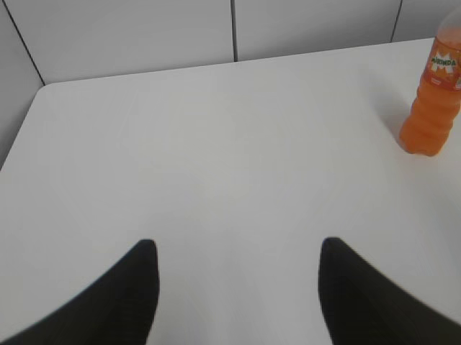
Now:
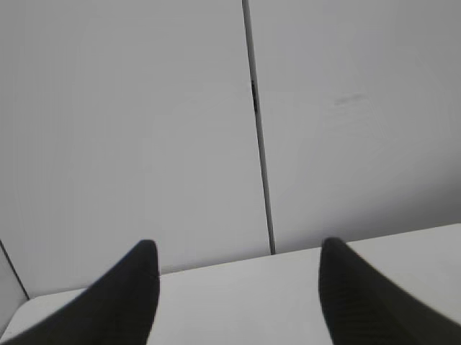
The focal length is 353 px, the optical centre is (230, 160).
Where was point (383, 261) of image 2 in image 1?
[315, 58]
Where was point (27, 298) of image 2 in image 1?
[43, 84]
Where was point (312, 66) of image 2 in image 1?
out of view
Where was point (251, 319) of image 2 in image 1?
[216, 89]
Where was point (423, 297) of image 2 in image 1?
[335, 76]
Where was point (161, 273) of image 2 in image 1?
[149, 70]
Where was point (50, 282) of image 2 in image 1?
[62, 71]
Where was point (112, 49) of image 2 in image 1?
out of view
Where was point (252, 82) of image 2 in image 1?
out of view
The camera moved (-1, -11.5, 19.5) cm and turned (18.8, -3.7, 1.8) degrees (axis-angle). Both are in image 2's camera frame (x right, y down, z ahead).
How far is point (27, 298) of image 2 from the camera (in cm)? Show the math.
Same point in image 1: (43, 84)
Lens distortion: small
With the camera's turn undone = (43, 84) rotated by (-18.8, 3.7, -1.8) degrees = (73, 207)
Parallax in y = 207 - 298 = -91 px
Pixels from centre = 207 - 160 = 47 px
Depth = (focal length · move down - pixels from centre · move ahead) / parallax = (353 · (-11.5) - 47 · 19.5) / (-91) = (-4059.5 - 916.5) / (-91) = -4976 / (-91) = 54.7 cm
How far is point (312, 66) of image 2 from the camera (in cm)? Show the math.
Same point in image 1: out of view, so can't triangulate
Depth by eye ≈ 46.9 cm
